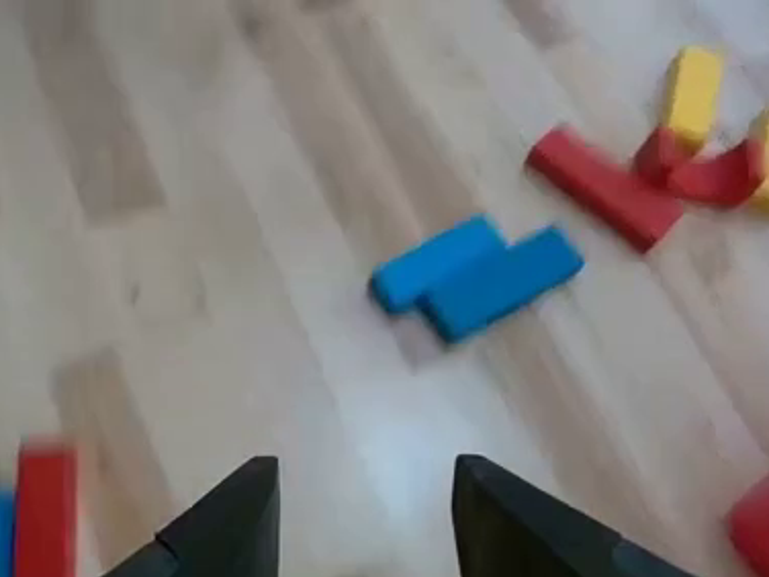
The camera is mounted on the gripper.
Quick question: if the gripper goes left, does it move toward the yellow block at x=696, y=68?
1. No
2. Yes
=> 1
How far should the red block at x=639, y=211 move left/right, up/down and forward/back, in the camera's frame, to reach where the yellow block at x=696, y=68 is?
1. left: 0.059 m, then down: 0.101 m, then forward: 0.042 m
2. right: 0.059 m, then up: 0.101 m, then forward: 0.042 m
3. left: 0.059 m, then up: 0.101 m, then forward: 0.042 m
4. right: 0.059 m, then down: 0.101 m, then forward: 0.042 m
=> 2
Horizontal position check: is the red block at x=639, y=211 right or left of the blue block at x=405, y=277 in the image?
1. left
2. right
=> 2
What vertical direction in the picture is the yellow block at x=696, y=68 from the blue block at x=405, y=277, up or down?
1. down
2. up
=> 2
